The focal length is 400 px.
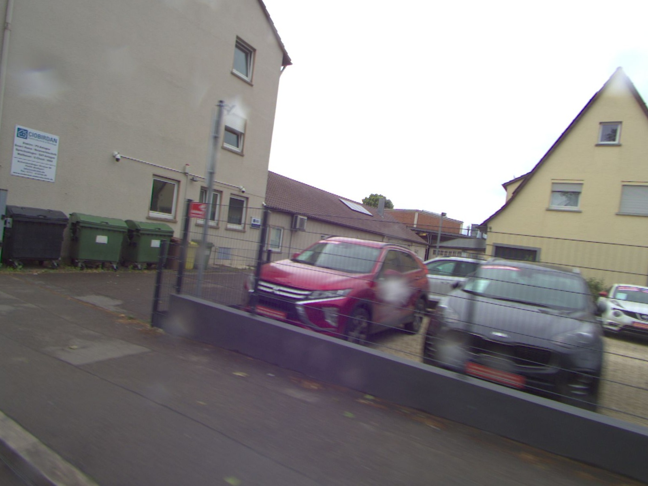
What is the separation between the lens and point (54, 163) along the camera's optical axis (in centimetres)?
1079

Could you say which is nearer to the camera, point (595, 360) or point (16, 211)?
point (595, 360)

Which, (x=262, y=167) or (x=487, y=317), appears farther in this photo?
(x=262, y=167)

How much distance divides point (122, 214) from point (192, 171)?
3113 millimetres

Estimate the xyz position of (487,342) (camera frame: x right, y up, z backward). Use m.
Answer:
(1.68, -0.99, -4.11)

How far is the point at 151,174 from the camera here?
13.3 metres

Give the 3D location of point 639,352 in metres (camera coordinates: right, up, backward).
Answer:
(7.42, -2.49, -9.39)

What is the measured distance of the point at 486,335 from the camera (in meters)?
3.75

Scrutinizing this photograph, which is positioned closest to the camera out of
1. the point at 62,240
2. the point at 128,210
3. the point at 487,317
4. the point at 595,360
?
the point at 595,360

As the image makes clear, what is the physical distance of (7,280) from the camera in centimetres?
816

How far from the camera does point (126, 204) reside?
12662mm

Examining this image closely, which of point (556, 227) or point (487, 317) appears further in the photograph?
point (556, 227)

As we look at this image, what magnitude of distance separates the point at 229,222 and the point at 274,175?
1024cm

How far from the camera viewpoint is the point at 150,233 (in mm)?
12112

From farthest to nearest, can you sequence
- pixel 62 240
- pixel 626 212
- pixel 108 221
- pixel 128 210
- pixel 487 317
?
1. pixel 626 212
2. pixel 128 210
3. pixel 108 221
4. pixel 62 240
5. pixel 487 317

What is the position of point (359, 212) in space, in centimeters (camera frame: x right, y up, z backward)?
(320, 270, -3629)

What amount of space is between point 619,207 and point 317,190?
2109cm

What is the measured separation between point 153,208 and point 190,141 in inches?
115

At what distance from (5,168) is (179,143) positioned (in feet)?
17.2

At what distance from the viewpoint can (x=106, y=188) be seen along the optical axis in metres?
12.1

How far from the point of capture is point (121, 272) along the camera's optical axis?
11.4 m

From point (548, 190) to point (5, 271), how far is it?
787 inches

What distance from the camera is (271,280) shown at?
18.1 feet
